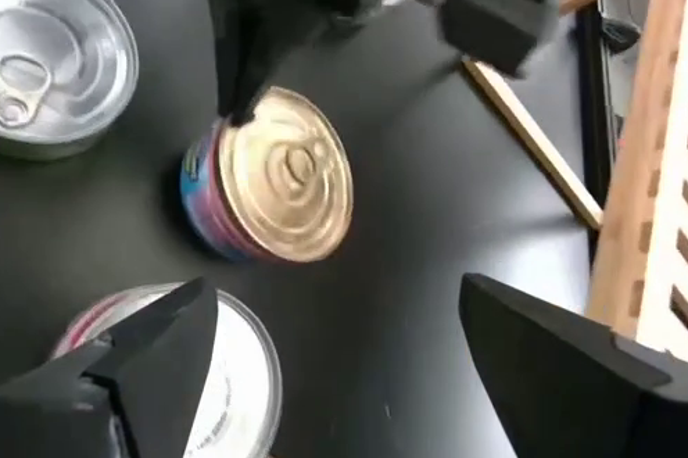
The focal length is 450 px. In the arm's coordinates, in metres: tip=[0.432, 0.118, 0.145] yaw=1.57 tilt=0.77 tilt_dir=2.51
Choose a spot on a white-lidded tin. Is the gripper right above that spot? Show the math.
White-lidded tin: at (239, 410)
Going straight down, the gripper lands at: (167, 315)
Offset right in the picture ~ 0.015 m
Offset up in the picture ~ -0.038 m
Picture right, in the arm's axes = (cos(yaw), sin(yaw)) = (cos(1.57), sin(1.57)) = (0.001, 1.000)
Picture up, in the arm's axes = (-sin(yaw), cos(yaw)) = (-1.000, 0.001)
Move = offset right * picture right + offset up * picture up = 0.015 * (0.001, 1.000) + (-0.038) * (-1.000, 0.001) = (0.038, 0.015) m
New position = tip + move = (0.432, 0.118) + (0.038, 0.015) = (0.470, 0.133) m
Length of the move = sqrt(0.038**2 + 0.015**2) = 0.041 m
Lined up (within 0.02 m)? 0.041 >= 0.02, so no
